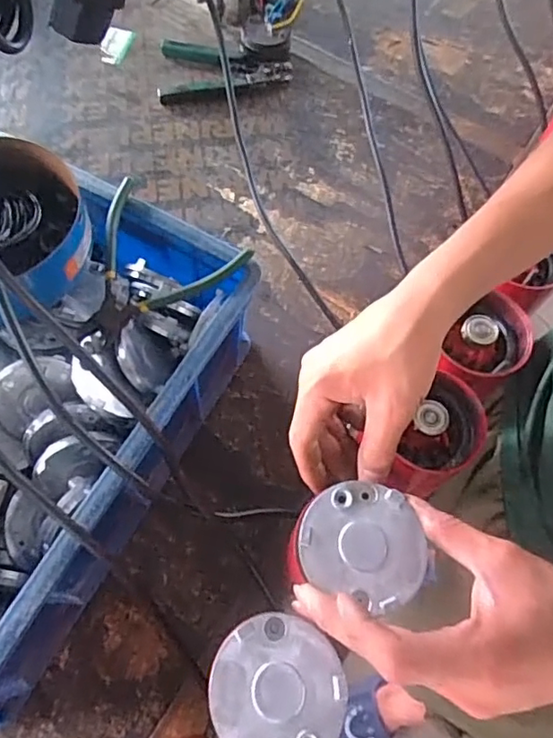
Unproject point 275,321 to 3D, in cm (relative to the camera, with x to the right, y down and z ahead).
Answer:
(-0.1, -5.3, 61.2)

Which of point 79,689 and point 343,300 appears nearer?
point 79,689

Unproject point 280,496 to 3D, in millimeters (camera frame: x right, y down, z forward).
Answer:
(4, 119, 542)

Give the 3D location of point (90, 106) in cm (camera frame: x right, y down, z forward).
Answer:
(-24.8, -35.1, 71.4)

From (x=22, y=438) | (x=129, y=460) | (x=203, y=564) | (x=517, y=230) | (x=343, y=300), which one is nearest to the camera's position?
(x=517, y=230)

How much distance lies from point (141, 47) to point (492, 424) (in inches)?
27.47

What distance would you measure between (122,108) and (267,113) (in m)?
0.20

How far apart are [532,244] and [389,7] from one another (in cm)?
70.5

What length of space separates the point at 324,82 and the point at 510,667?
2.406ft

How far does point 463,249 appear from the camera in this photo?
337 mm

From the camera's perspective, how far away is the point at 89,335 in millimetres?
441

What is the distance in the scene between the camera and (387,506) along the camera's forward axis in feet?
1.16

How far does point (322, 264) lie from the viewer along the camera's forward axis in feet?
2.12

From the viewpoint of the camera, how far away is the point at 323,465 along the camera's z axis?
397 millimetres

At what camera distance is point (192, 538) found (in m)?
0.52

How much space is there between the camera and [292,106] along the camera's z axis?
743 millimetres

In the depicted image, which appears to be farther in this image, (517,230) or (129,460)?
(129,460)

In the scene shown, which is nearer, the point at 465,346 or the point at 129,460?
the point at 129,460

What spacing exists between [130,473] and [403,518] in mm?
183

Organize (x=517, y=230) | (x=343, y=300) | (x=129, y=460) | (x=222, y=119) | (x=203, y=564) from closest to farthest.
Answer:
(x=517, y=230), (x=129, y=460), (x=203, y=564), (x=343, y=300), (x=222, y=119)

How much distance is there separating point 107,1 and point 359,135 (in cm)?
56.9

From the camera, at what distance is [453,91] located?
777 millimetres

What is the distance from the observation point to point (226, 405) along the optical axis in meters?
0.57
